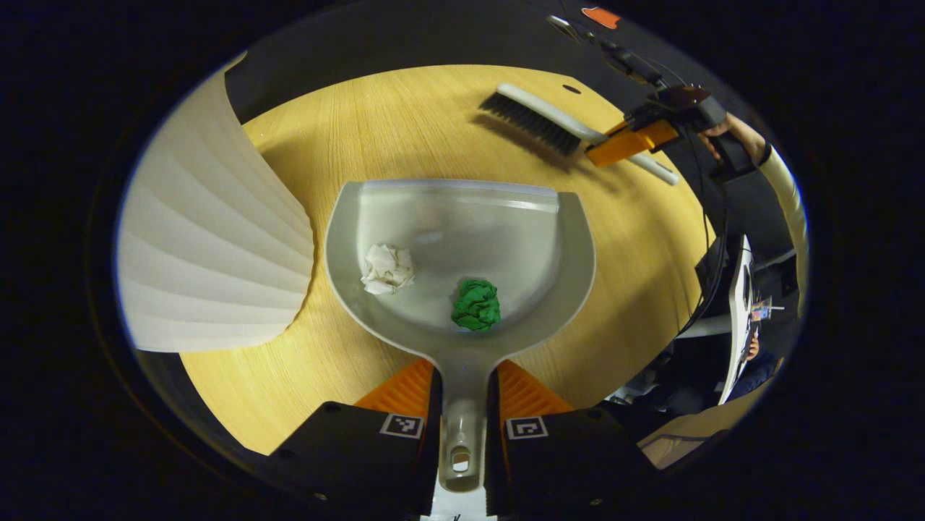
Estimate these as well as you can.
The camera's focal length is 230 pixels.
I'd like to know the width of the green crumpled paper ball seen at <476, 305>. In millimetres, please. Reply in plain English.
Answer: The green crumpled paper ball seen at <476, 305> is roughly 31 mm across.
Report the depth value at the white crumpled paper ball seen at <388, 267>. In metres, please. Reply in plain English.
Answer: The white crumpled paper ball seen at <388, 267> sits 0.153 m from the camera.
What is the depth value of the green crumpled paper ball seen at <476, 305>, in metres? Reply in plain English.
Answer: From where the picture was taken, the green crumpled paper ball seen at <476, 305> is about 0.151 m away.
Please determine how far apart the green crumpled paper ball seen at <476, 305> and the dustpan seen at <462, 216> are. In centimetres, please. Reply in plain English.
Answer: Measured point to point, the green crumpled paper ball seen at <476, 305> and the dustpan seen at <462, 216> are 7.4 cm apart.
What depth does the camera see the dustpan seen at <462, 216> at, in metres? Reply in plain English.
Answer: Looking through the camera, the dustpan seen at <462, 216> is about 0.168 m away.
